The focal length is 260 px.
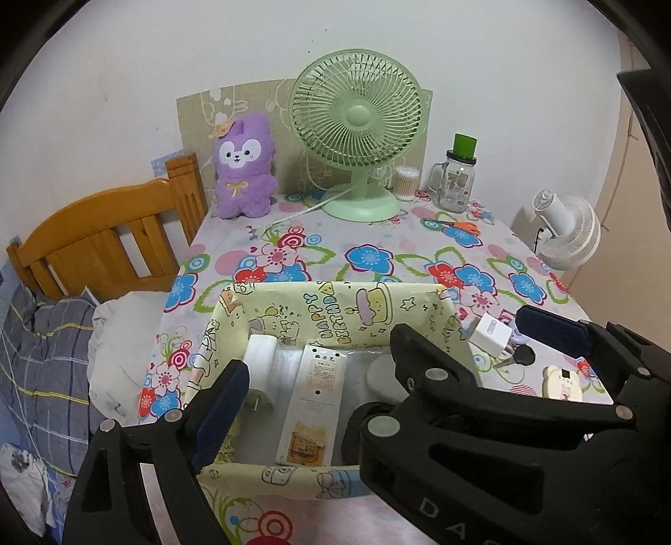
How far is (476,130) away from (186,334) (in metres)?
0.802

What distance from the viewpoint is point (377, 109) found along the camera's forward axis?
1.004 feet

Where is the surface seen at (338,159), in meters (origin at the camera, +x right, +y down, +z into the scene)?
(0.000, -0.221, 0.385)

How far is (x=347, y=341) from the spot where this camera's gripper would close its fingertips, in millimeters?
120

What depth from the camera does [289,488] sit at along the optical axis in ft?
0.335

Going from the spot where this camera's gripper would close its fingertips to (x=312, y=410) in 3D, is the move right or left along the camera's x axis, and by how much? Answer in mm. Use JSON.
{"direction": "left", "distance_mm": 21}

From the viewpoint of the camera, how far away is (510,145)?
56.3 centimetres

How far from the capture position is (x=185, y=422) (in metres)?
0.067

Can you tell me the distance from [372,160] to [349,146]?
0.164 ft

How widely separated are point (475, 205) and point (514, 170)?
26.4 centimetres

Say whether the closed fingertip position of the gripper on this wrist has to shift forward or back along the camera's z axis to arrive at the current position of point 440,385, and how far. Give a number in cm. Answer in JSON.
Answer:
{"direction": "back", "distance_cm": 6.5}

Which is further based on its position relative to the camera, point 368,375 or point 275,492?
point 368,375

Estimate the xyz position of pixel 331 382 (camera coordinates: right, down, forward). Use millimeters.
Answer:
(-5, 81, 222)

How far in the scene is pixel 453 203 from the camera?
52.9 cm

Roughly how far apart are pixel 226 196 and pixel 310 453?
1.563 feet

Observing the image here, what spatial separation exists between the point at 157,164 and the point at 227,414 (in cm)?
64.0

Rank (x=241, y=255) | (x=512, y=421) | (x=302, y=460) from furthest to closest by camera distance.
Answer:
(x=241, y=255), (x=302, y=460), (x=512, y=421)

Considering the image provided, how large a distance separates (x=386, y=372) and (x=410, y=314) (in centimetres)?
5.9

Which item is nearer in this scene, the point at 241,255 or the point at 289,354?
the point at 289,354

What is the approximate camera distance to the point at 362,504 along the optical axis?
16.3 centimetres

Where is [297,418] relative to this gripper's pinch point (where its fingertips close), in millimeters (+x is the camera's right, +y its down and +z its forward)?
(-33, 68, 62)

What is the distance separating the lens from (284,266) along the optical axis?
0.383 meters

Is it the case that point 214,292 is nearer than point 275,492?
No

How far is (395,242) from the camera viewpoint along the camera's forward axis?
0.438 meters

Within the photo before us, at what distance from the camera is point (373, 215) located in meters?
0.488

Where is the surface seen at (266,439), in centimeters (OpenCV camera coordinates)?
(-6.2, 12.8, 19.3)

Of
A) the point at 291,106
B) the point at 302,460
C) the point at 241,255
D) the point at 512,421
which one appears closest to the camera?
the point at 512,421
